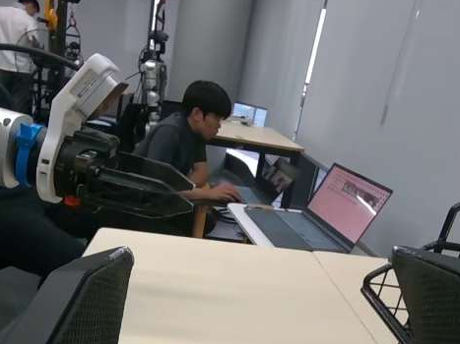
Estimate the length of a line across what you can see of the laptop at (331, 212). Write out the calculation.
Actual span ≈ 37.3 cm
Endpoints: (272, 242), (384, 186)
Span in pixels = √((384 - 272)² + (242 - 186)²) = 125 px
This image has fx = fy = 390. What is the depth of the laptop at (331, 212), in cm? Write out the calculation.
Depth = focal length · actual span / span in pixels = 390 · 37.3 / 125 = 116.4 cm
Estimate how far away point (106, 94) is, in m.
0.29
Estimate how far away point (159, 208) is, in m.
0.31
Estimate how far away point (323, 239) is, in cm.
114.6
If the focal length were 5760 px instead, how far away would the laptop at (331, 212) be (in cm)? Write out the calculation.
Depth = focal length · actual span / span in pixels = 5760 · 37.3 / 125 = 1718.8 cm
